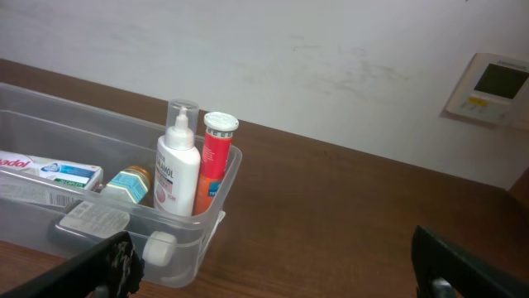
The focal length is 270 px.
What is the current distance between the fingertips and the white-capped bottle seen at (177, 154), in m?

0.195 m

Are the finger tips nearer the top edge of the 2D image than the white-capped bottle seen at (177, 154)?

no

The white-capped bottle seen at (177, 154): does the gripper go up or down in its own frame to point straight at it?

down

